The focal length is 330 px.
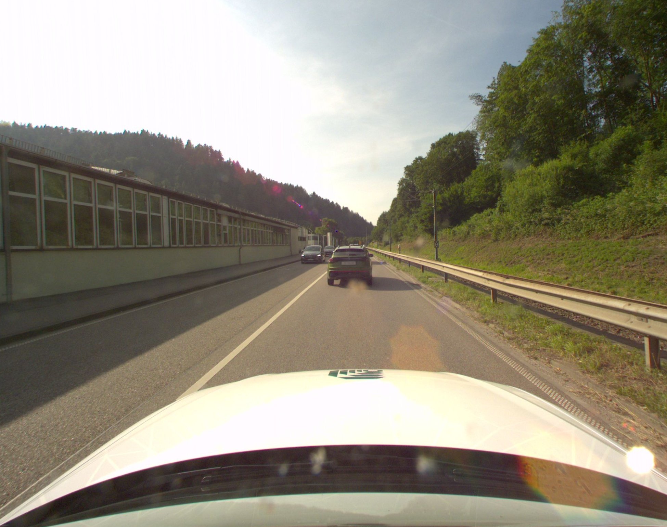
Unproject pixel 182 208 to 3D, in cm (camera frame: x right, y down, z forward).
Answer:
(-790, -287, 1780)

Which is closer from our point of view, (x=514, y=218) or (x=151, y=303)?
(x=151, y=303)

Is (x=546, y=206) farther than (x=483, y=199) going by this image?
No

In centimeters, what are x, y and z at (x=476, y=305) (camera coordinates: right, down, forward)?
(327, 94, 741)

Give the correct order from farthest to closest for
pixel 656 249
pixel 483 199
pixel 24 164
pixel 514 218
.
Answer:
pixel 483 199 > pixel 514 218 > pixel 656 249 > pixel 24 164

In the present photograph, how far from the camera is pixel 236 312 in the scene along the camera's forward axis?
7921 millimetres

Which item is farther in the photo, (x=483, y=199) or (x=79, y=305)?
(x=483, y=199)

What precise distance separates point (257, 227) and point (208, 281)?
17.7 meters

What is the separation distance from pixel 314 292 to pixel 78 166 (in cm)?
863

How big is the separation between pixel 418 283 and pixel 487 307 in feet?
19.5

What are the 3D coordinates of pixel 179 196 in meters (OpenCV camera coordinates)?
(-7.92, -3.45, 17.52)

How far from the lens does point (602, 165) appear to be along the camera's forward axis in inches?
1122

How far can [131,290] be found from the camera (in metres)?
11.4

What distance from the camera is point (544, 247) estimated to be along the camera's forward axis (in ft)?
69.1

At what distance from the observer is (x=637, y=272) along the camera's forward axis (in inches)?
491

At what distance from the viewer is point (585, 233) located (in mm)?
19841

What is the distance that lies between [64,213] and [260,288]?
6547 mm

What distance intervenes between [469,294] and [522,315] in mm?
2391

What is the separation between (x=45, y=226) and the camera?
10.1 metres

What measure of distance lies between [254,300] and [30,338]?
4.59m

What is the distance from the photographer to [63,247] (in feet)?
35.2

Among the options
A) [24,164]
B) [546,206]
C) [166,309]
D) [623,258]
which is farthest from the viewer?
[546,206]

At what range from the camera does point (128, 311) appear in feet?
27.8
